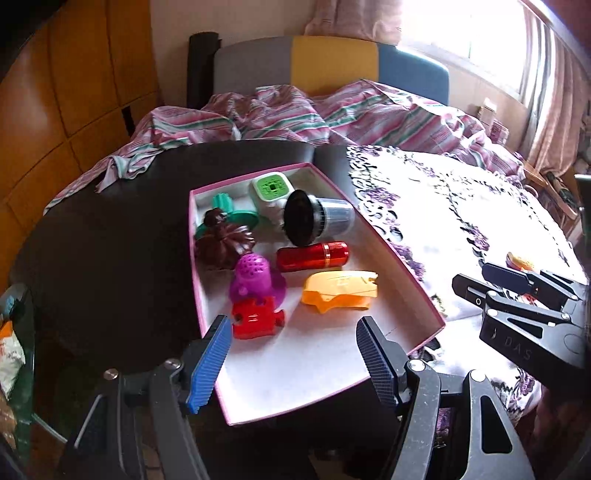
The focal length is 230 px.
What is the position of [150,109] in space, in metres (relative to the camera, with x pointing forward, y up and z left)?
(0.942, 0.898, 0.866)

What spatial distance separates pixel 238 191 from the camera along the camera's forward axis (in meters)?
0.323

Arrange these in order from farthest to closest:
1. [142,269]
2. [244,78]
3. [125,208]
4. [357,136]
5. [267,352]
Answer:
1. [244,78]
2. [357,136]
3. [125,208]
4. [142,269]
5. [267,352]

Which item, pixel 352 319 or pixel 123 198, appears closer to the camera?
pixel 352 319

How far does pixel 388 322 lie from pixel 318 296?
0.074 metres

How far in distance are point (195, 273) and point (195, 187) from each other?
0.775 feet

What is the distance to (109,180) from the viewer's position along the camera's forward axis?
16.40 inches

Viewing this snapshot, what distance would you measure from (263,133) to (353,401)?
0.674 m

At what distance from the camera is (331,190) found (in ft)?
0.972

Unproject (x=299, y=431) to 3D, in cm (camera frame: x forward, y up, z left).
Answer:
(14.1, -13.6, -0.4)

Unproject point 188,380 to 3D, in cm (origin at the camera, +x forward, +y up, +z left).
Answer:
(6.7, -4.4, 3.8)

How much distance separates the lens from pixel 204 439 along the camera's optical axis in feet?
0.432

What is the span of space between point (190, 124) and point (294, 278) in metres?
0.646

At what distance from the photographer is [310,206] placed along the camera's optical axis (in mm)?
215

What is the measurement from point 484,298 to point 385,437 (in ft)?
0.436

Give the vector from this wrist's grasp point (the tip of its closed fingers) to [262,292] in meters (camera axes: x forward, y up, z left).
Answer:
(0.070, 0.004, 0.027)

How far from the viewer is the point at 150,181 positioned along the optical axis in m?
0.403

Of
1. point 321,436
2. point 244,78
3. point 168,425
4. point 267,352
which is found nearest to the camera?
point 168,425

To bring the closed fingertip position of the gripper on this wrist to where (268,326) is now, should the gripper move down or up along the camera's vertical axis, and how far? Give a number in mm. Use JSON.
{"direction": "down", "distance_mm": 21}

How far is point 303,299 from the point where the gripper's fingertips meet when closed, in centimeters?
7.3

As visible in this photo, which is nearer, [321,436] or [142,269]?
[321,436]

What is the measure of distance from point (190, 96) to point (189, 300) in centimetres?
119.9

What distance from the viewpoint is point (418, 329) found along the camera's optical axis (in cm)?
18.7

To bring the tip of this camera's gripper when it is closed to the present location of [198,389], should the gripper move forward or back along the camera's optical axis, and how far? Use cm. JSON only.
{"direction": "back", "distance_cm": 6.3}

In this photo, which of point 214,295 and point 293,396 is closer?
point 293,396

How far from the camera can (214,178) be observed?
0.386 meters

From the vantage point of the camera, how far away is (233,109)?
2.312 ft
